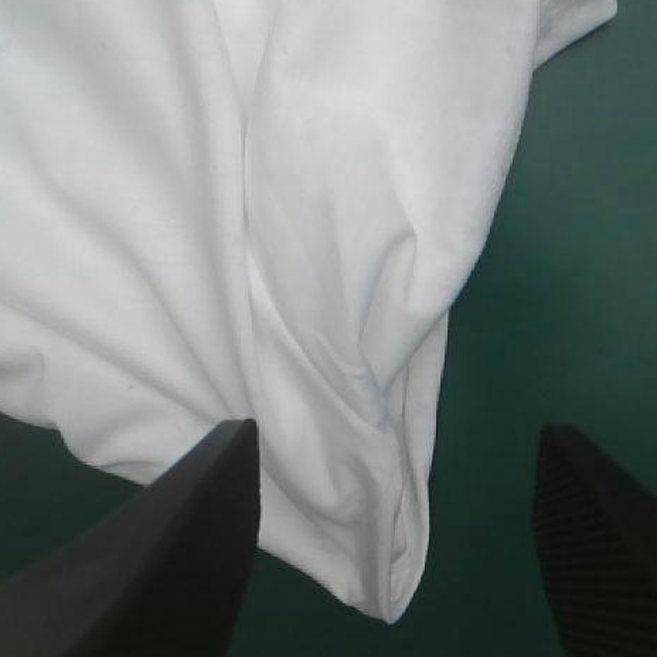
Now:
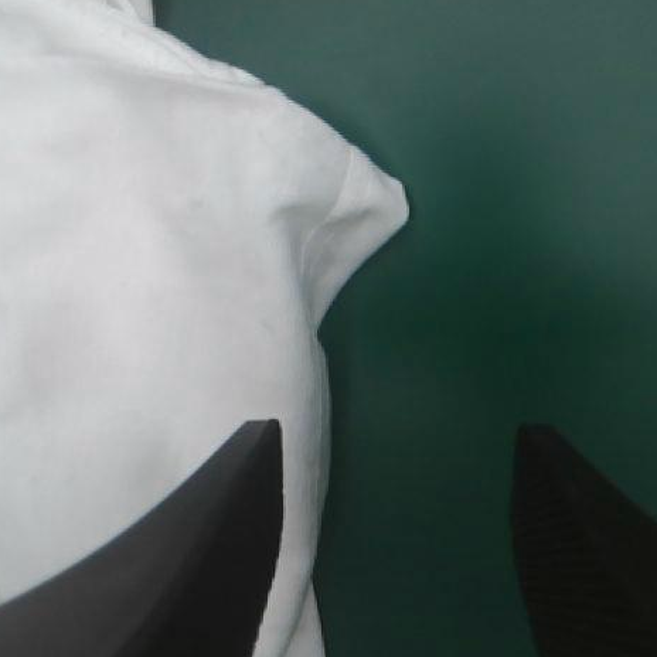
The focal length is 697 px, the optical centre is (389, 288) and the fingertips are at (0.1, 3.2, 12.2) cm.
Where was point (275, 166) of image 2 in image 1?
out of view
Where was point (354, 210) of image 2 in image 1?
out of view
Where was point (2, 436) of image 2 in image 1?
[289, 84]
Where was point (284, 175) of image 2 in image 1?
out of view
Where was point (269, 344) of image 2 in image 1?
[506, 67]
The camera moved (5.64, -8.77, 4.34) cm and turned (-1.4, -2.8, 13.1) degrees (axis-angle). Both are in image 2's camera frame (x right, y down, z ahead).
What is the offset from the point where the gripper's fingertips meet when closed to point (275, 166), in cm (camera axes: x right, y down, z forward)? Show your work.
In image 1: out of view, so can't triangulate
Depth ~ 15.7 cm
Right of the camera = (x - centre x) * depth / focal length = (275 - 389) * 15.7 / 697 = -2.6 cm
Down from the camera = (y - centre y) * depth / focal length = (166 - 288) * 15.7 / 697 = -2.7 cm
From the fingertips = (right, down, depth) - fingertips = (-2.6, -2.7, 15.7) - (0.1, 3.2, 12.2) = (-2.7, -5.9, 3.5) cm
Between the fingers? no
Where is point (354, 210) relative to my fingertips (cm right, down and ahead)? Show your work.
In image 1: out of view, so can't triangulate
Depth ~ 16.7 cm
Right of the camera = (x - centre x) * depth / focal length = (354 - 389) * 16.7 / 697 = -0.8 cm
Down from the camera = (y - centre y) * depth / focal length = (210 - 288) * 16.7 / 697 = -1.9 cm
From the fingertips = (right, down, depth) - fingertips = (-0.8, -1.9, 16.7) - (0.1, 3.2, 12.2) = (-0.9, -5.1, 4.5) cm
Between the fingers? no
